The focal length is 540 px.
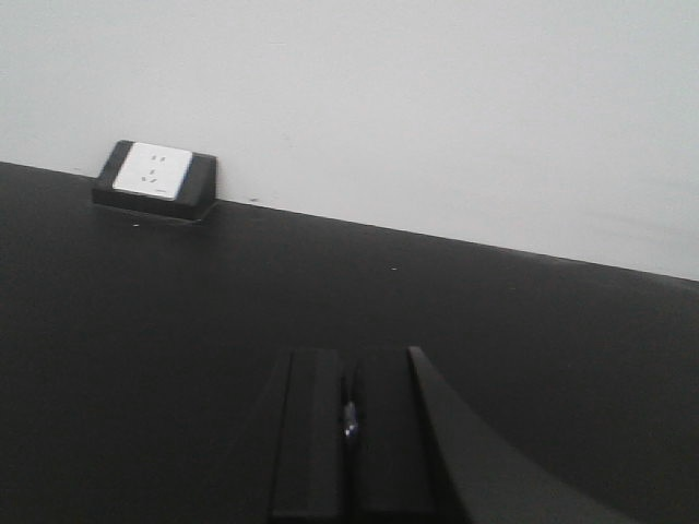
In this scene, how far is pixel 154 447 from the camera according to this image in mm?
394

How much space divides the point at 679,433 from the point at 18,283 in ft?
2.135

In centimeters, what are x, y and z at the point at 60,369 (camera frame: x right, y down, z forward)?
(-24.0, 10.4, 45.2)

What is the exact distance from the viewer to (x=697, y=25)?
658 mm

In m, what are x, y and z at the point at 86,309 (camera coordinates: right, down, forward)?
(-0.256, 0.064, 0.530)

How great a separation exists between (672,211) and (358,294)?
477 mm

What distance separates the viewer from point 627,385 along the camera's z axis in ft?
1.793

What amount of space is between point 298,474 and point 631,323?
68.2 centimetres

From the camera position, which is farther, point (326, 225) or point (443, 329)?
point (326, 225)

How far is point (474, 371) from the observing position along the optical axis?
0.529 m

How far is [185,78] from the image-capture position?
74.8 centimetres

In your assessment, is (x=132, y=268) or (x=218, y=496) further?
(x=132, y=268)

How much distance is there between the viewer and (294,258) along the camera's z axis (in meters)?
0.686

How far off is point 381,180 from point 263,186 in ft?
0.581

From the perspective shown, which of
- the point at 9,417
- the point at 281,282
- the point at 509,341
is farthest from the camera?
the point at 281,282

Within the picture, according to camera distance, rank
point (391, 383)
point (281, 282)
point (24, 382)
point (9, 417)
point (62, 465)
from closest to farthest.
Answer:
1. point (391, 383)
2. point (62, 465)
3. point (9, 417)
4. point (24, 382)
5. point (281, 282)

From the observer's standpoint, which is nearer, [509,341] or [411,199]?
[509,341]

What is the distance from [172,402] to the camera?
1.431 feet

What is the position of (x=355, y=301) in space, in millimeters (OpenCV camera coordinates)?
(7, 66, 614)

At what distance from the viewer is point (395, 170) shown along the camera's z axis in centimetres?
77.9

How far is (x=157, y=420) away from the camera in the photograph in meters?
0.417

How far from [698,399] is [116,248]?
0.650 m

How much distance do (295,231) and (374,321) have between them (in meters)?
0.224
